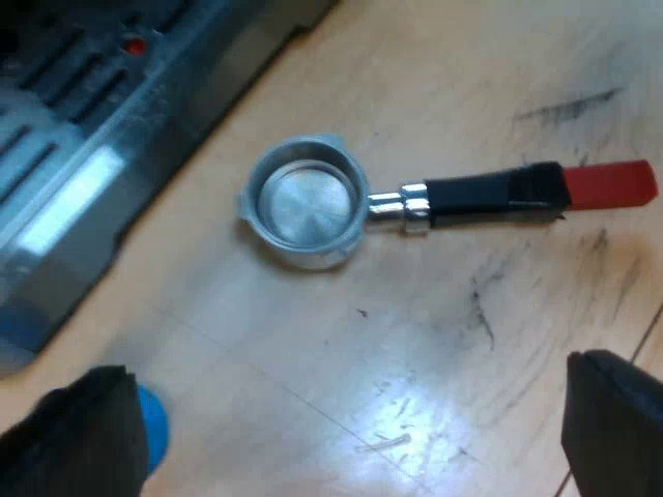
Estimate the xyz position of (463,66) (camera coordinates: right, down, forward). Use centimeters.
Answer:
(7.3, -11.6, 37.1)

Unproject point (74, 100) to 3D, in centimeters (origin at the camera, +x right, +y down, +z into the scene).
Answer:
(-12.1, -7.5, 28.9)

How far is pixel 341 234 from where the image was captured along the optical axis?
0.950 ft

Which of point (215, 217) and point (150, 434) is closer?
point (150, 434)

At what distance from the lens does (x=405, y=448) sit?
0.300 m

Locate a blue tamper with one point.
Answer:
(151, 430)

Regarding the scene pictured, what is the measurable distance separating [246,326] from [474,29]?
0.736 feet

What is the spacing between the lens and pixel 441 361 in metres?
0.315

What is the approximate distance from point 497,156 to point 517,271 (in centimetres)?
6.8

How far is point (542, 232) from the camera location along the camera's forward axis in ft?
1.112

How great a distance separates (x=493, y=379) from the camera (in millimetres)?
313

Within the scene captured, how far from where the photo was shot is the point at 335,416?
11.96 inches

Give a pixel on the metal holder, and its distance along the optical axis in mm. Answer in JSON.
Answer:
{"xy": [306, 202], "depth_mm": 315}

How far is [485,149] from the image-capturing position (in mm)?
354

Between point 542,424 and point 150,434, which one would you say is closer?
point 150,434

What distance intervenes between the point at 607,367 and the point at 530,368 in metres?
0.218

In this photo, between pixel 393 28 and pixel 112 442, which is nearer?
pixel 112 442

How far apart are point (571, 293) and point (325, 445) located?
14.8 centimetres

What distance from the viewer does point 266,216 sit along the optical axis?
12.17 inches

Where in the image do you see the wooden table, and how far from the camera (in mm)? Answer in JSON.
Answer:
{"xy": [414, 342], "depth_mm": 317}
